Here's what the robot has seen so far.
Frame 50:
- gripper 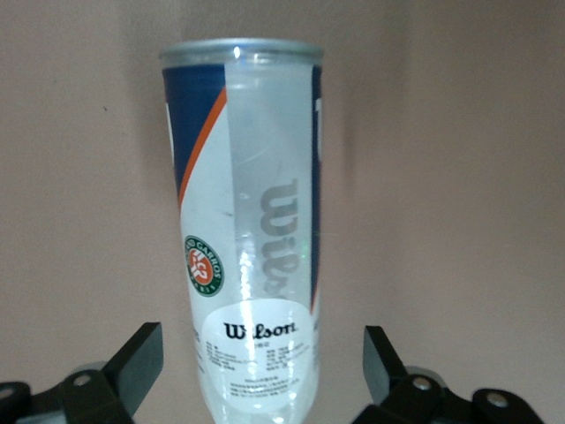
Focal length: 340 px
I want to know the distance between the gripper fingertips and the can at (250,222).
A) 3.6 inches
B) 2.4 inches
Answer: B) 2.4 inches
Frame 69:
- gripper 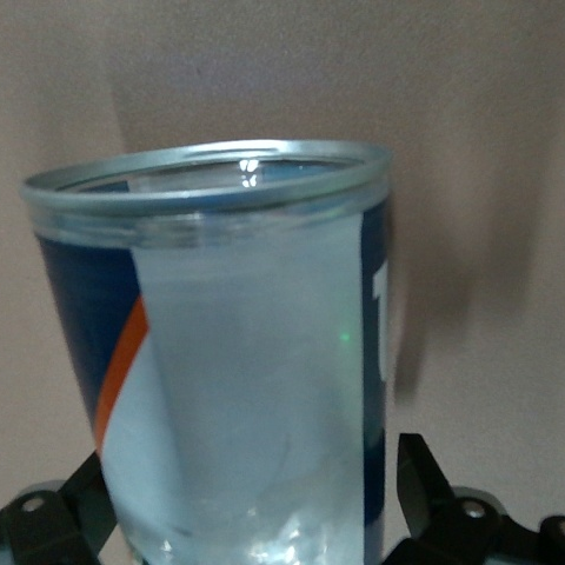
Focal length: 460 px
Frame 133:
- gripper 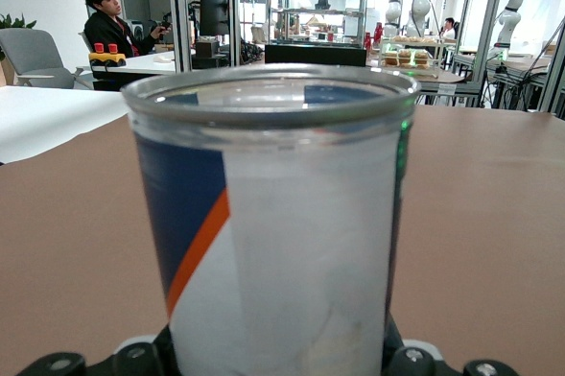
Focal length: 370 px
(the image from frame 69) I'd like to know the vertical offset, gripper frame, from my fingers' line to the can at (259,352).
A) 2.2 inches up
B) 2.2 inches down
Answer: A) 2.2 inches up
